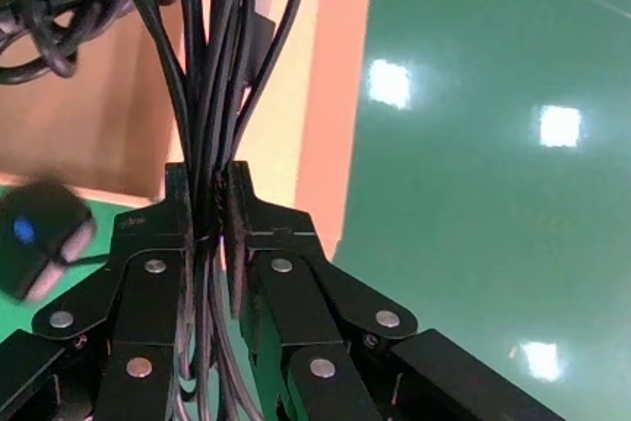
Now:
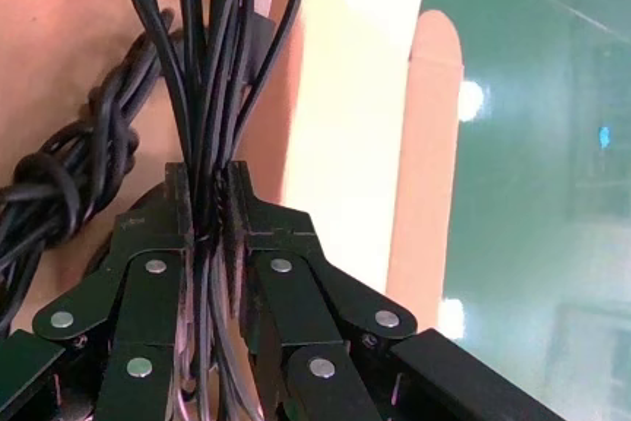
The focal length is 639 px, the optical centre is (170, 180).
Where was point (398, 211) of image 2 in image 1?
[309, 97]
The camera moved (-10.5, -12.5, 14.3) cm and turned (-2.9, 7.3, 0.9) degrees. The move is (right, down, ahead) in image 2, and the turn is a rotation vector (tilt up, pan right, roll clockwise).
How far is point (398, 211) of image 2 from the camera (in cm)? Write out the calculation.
Match in image 1: (309, 97)
Lens distortion: small
With the camera's turn undone = (309, 97) rotated by (2.9, -7.3, -0.9) degrees = (225, 64)
Disparity in x = 225 − 398 = -173 px
Pixels from centre = 225 − 170 = 55 px
Depth = (focal length × move right − pixels from centre × move ahead) / disparity = (639 × (-10.5) − 55 × 14.3) / (-173) = (-6709.5 − 786.5) / (-173) = -7496 / (-173) = 43.3 cm
